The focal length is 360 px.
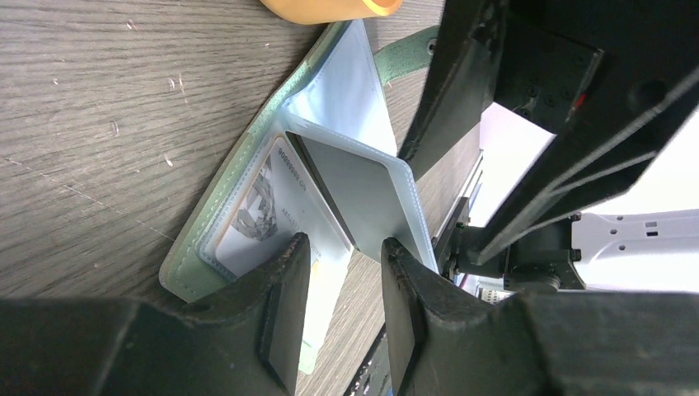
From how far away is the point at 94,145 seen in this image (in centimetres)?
8.4

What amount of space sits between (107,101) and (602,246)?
0.417 m

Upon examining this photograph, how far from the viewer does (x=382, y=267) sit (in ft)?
0.441

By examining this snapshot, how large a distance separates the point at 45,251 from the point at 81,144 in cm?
2.5

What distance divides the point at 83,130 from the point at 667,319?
0.107 m

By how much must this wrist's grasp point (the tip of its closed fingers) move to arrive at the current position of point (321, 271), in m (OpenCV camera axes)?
(-0.011, 0.016, 0.020)

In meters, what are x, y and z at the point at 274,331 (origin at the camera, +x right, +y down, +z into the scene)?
(-0.017, 0.030, 0.080)

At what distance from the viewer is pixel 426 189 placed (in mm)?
357

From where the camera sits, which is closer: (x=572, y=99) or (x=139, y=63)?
(x=139, y=63)

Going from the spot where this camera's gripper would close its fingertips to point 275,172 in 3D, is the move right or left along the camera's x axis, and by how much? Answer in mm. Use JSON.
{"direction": "left", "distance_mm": 25}

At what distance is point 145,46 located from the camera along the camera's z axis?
0.093 meters

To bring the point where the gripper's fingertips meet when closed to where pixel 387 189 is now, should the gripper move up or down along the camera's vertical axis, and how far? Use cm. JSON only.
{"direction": "up", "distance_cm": 2.2}

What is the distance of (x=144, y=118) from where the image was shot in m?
0.095

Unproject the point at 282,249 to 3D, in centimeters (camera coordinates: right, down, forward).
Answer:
(-2.4, 1.7, 12.6)

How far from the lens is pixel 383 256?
125 millimetres

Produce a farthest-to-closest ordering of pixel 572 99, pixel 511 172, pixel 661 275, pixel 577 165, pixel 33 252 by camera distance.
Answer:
pixel 511 172 → pixel 661 275 → pixel 572 99 → pixel 577 165 → pixel 33 252

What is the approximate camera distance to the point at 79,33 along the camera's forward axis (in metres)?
0.080

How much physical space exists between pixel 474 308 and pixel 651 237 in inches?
14.26

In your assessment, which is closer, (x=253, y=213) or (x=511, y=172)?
(x=253, y=213)

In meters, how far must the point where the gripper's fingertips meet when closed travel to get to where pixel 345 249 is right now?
0.043

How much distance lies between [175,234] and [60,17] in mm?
59

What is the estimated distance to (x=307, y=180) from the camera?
15.1 centimetres

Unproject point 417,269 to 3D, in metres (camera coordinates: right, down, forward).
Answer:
(0.020, 0.020, 0.102)

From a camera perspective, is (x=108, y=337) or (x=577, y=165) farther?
(x=577, y=165)

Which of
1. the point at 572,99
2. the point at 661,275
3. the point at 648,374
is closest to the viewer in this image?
the point at 648,374

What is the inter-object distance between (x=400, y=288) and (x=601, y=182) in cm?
11.9

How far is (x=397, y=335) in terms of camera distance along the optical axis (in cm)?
9.6
